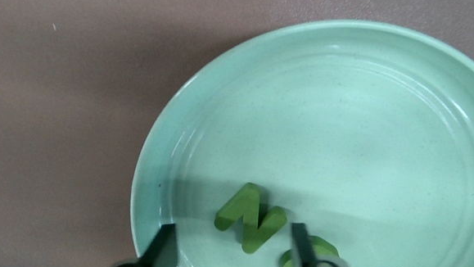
I'm teleoperating. How do I nudge the gripper in its own frame to get to the green zigzag letter at x=251, y=217 (m)?
right: 0.010m / up: 0.007m / forward: 0.009m

